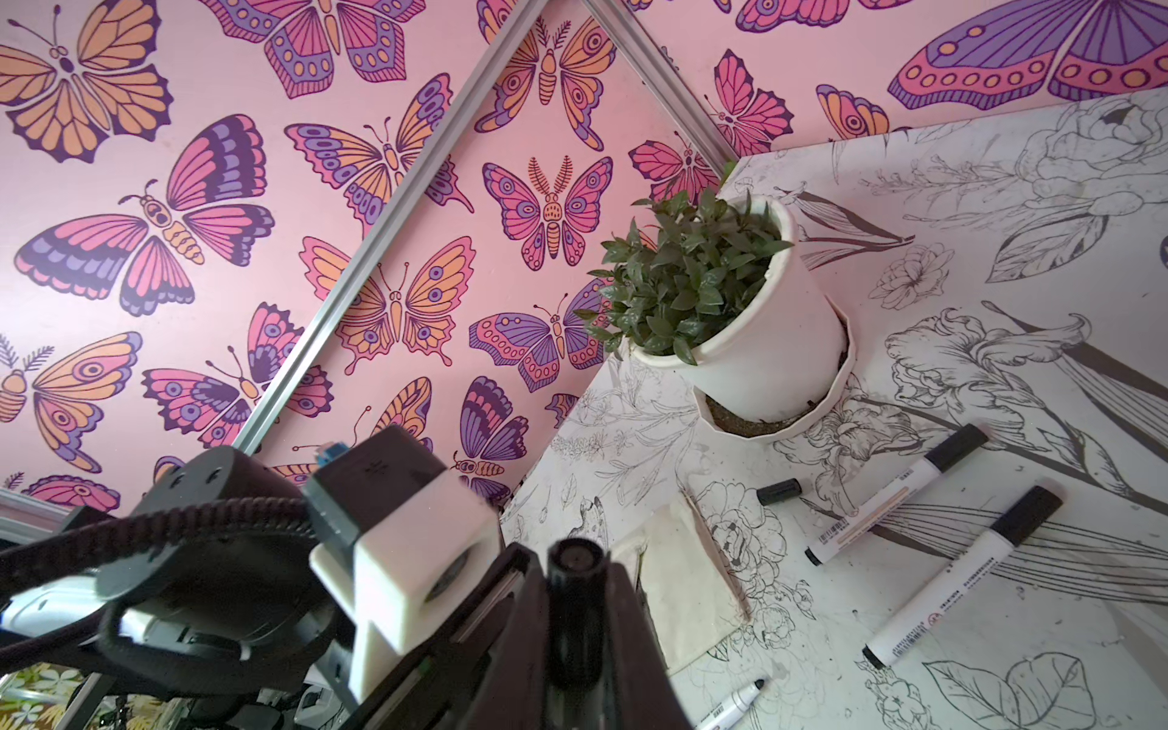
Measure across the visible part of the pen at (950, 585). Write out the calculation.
Real size: about 13.8 cm
Opposite edges: (869, 662), (1050, 491)
Size in the image = sqrt((1050 - 869)^2 + (662 - 491)^2) = 249 px
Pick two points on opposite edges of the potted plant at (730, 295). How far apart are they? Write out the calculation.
Real size: about 22.0 cm
Opposite edges: (615, 237), (842, 352)
Size in the image = sqrt((842 - 615)^2 + (352 - 237)^2) = 254 px
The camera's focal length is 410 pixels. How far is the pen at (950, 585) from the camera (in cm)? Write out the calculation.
Distance from the camera = focal length * real size / size in the image = 410 * 13.8 / 249 = 22.7 cm
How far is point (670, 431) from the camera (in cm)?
49.8
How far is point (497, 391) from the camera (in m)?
0.730
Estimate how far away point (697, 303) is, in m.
0.327
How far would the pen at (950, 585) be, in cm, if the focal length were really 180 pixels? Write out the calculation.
Distance from the camera = focal length * real size / size in the image = 180 * 13.8 / 249 = 10.0 cm
